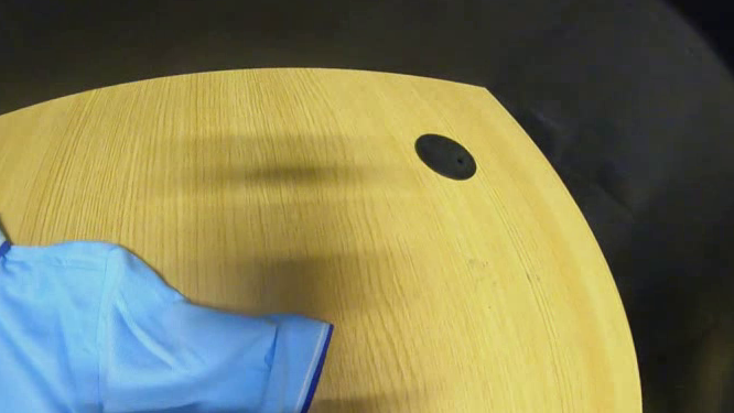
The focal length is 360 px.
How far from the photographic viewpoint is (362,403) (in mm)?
143

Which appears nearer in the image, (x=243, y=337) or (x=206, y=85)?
(x=243, y=337)

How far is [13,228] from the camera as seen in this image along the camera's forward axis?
0.14 metres

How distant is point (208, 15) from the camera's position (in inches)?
8.57

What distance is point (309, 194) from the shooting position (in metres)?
0.21

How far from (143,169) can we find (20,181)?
3.96 inches

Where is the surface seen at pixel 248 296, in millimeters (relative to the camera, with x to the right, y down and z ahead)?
(-57, 49, 159)

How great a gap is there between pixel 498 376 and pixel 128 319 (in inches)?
7.93

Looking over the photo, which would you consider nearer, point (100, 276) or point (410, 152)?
point (100, 276)

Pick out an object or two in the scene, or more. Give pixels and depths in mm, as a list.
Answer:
- light blue polo shirt (41, 367): 92 mm
- wooden table (438, 312): 185 mm

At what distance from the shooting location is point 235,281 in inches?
6.37

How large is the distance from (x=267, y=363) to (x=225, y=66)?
274 mm

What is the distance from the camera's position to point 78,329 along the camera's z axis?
0.11m

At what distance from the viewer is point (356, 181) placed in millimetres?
226

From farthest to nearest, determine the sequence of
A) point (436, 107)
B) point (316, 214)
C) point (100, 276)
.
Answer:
point (436, 107), point (316, 214), point (100, 276)

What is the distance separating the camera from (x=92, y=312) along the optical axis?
0.388ft

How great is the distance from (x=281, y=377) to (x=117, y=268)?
0.329ft

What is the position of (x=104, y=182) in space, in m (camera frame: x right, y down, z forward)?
(-0.158, -0.026, 0.176)
